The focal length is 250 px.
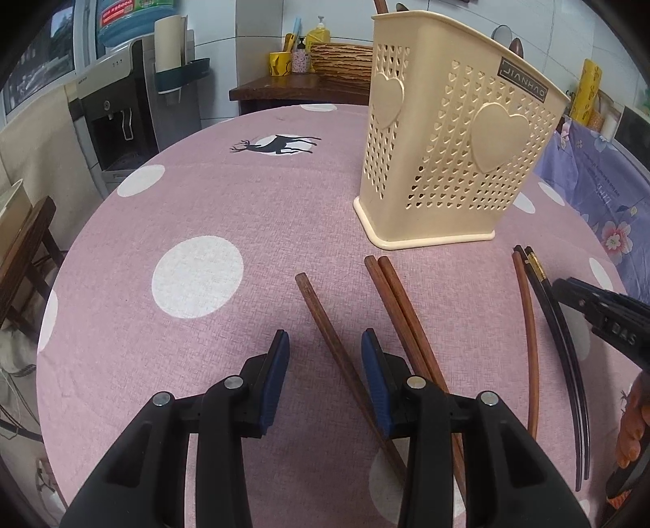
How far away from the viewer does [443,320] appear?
0.143 metres

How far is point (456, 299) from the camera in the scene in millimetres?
153

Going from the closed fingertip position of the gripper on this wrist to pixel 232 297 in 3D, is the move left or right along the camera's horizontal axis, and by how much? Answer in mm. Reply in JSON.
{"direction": "left", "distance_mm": 56}

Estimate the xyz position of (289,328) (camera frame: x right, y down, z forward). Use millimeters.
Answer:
(-20, 31, 135)

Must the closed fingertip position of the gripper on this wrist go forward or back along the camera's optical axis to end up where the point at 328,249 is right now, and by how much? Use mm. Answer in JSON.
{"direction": "forward", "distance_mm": 41}

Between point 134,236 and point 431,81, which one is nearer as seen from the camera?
point 431,81

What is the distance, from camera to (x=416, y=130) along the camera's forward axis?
105 mm

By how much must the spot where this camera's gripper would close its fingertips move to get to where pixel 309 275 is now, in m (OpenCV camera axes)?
(-0.010, -0.033, 0.027)

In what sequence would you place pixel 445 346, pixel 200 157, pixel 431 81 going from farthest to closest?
pixel 200 157 > pixel 445 346 > pixel 431 81

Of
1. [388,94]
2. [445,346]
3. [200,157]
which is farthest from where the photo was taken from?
[200,157]

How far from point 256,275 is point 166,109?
2.401 ft

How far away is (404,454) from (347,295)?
0.319 ft

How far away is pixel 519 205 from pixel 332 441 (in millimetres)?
339

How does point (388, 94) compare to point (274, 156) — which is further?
point (274, 156)

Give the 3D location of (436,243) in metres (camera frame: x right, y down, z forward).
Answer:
(0.086, -0.023, 0.180)

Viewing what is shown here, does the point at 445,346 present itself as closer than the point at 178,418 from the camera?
No

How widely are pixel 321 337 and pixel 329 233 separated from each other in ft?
0.267

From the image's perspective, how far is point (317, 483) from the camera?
0.277 ft

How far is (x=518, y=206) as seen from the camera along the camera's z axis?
246 mm

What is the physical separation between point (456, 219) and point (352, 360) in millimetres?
128

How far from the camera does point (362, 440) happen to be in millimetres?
99

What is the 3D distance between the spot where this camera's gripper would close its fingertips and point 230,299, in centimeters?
6.2

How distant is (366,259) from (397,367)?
0.089 meters

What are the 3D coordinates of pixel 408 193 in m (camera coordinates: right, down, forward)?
(0.050, -0.048, 0.140)

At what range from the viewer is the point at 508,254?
0.614ft

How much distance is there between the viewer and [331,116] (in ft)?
1.173

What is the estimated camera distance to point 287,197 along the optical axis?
0.206 meters
